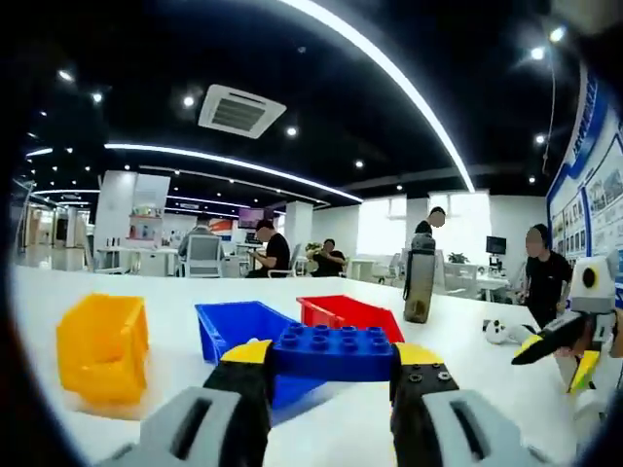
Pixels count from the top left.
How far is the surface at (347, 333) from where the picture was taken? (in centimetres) 11.6 cm
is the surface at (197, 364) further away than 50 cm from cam No
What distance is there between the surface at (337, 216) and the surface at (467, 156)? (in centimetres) 432.8 cm
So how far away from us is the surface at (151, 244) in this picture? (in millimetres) 2605 mm
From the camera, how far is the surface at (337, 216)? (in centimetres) 642.4 cm
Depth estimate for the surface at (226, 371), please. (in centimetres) 6.9 cm
